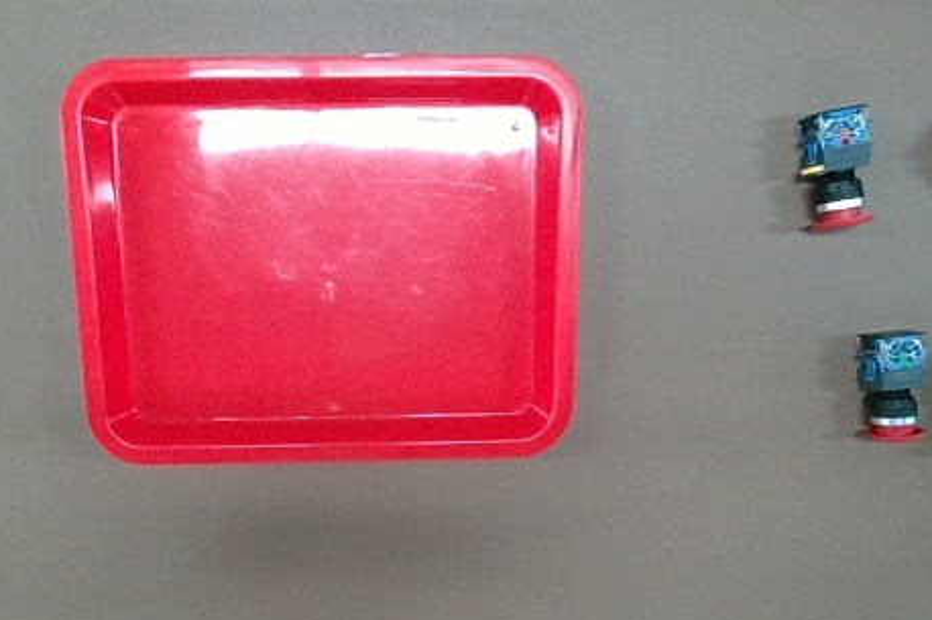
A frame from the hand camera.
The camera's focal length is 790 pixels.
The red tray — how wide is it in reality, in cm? In reality, the red tray is 33.1 centimetres wide.
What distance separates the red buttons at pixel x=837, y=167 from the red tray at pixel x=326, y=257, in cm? Between the red buttons and the red tray, the distance is 34.5 centimetres.
